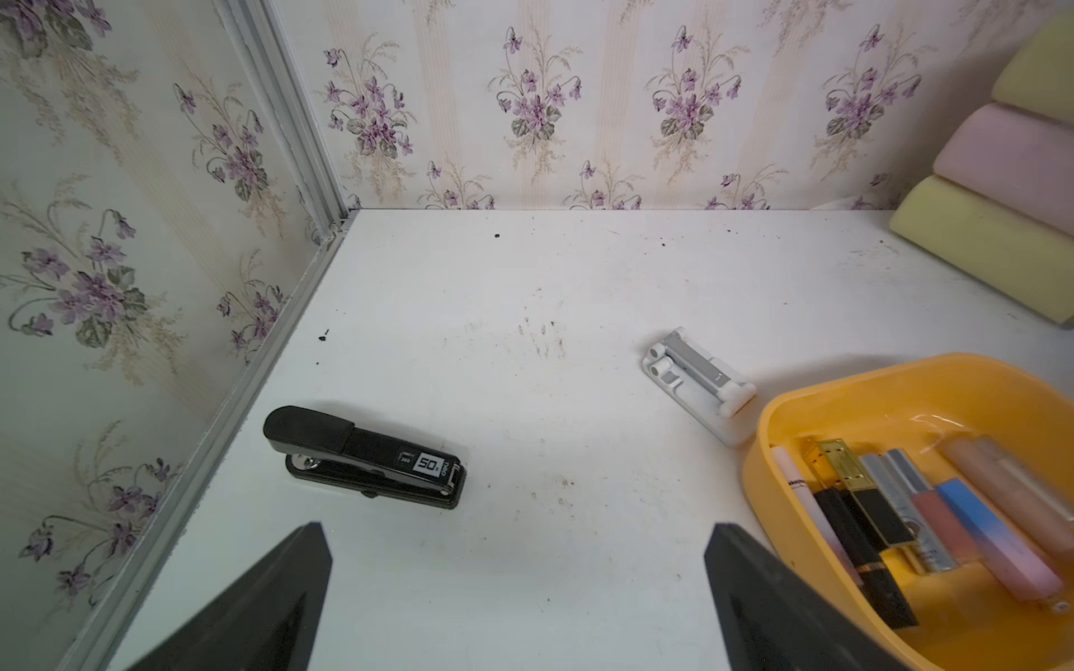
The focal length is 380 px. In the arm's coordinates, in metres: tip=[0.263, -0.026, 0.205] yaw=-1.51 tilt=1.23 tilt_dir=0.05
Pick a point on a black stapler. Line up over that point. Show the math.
Black stapler: at (365, 458)
Going straight down, the gripper lands at: (529, 647)
Gap right in the picture ≈ -0.118 m
Gap up in the picture ≈ 0.098 m
Picture right, in the arm's axes = (cos(yaw), sin(yaw)) = (cos(-1.51), sin(-1.51)) = (0.061, -0.998)
Picture up, in the arm's axes = (-sin(yaw), cos(yaw)) = (0.998, 0.061)
Move = gap right * picture right + gap up * picture up = -0.118 * (0.061, -0.998) + 0.098 * (0.998, 0.061) = (0.091, 0.124) m
Goal = tip + move = (0.263, -0.026) + (0.091, 0.124) = (0.354, 0.098) m
Length of the move = sqrt(0.091^2 + 0.124^2) = 0.154 m
Lined up before moving (within 0.02 m)? 0.154 >= 0.02, so no
